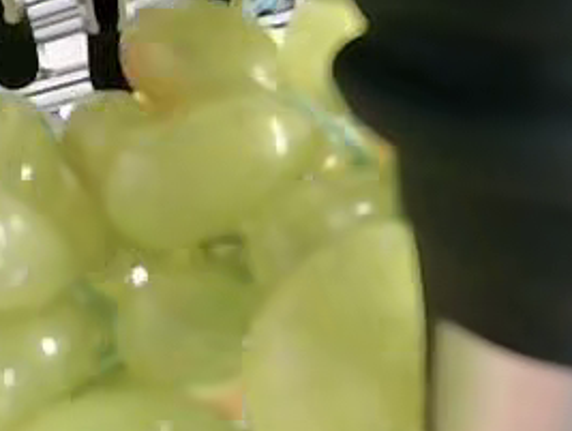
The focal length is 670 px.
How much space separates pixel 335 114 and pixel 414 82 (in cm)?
4.9

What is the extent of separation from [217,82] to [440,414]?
6.7 centimetres

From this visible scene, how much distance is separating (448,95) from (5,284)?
61 mm

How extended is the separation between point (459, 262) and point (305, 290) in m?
0.027

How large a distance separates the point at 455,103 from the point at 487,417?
0.031 meters

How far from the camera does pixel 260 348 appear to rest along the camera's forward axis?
8.7cm

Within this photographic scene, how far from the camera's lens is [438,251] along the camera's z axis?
0.216ft

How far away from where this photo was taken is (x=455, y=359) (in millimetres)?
69

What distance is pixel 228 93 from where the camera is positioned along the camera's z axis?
0.113 m

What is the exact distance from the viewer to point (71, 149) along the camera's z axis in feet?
0.327

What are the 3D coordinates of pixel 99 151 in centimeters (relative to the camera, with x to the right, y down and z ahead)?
(-2.8, -1.0, 9.9)

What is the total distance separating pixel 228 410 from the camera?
0.097 meters

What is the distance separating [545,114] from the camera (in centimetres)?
5.5

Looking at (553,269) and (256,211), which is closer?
(553,269)

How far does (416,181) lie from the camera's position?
0.211 ft

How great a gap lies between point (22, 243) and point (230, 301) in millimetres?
31

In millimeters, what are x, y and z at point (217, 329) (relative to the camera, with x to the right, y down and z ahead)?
(-10, 17, 96)

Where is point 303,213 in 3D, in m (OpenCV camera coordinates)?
(0.002, 0.000, 0.097)

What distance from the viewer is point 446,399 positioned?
72mm

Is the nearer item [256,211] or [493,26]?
[493,26]
